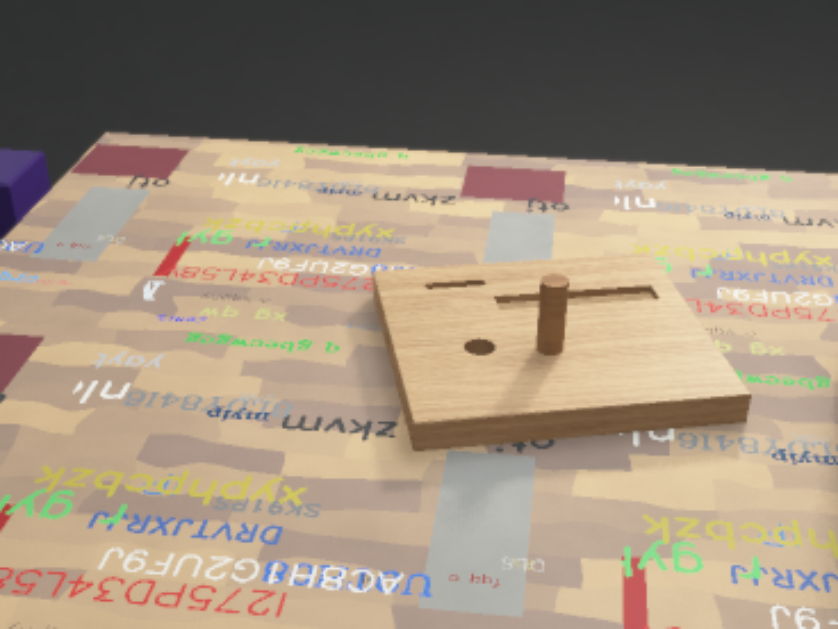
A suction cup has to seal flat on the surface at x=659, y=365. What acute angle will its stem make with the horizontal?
approximately 90°

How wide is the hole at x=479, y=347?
approximately 1.5 centimeters

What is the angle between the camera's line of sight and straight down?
approximately 61°

